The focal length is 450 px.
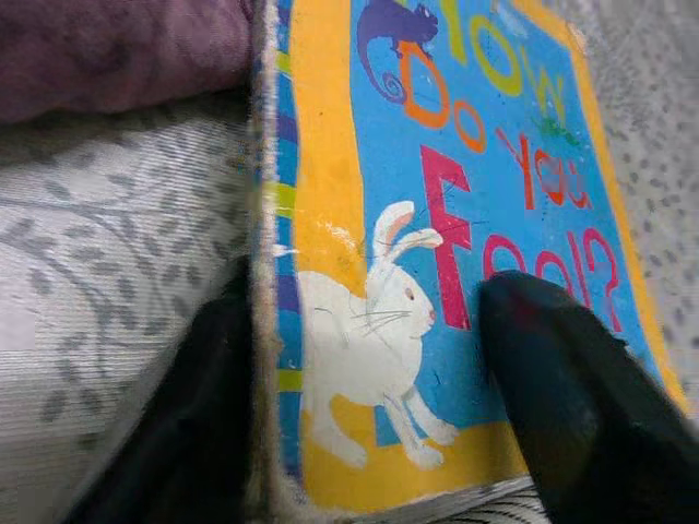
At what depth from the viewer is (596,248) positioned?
0.146m

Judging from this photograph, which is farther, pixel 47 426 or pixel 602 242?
pixel 602 242

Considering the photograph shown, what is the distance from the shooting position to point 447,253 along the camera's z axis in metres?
0.102

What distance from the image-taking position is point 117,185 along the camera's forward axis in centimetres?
9.6

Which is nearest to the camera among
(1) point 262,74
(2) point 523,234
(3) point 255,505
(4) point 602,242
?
(3) point 255,505

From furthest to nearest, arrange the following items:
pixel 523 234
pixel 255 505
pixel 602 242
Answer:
pixel 602 242
pixel 523 234
pixel 255 505

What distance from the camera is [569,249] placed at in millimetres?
135

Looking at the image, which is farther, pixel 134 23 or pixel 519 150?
pixel 519 150

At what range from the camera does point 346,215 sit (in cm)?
9.0

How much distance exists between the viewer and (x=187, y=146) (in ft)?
0.340

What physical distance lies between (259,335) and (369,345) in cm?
2.1

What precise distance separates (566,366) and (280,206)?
0.055 meters

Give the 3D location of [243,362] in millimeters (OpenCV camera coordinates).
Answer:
(-17, 16, 69)

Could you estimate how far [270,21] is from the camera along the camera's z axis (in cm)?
9.3

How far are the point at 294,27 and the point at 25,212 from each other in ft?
0.217

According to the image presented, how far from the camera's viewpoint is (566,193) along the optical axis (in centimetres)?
14.6

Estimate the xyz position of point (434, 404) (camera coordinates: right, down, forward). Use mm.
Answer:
(16, 28, 87)

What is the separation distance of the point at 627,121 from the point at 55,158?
0.222 m

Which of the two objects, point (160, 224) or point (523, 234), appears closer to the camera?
point (160, 224)

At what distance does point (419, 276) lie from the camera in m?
0.095

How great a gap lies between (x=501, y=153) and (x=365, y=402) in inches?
3.48

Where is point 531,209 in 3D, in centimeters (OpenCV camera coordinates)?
(5.3, -1.6, 13.1)

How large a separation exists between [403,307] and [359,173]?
0.099 ft
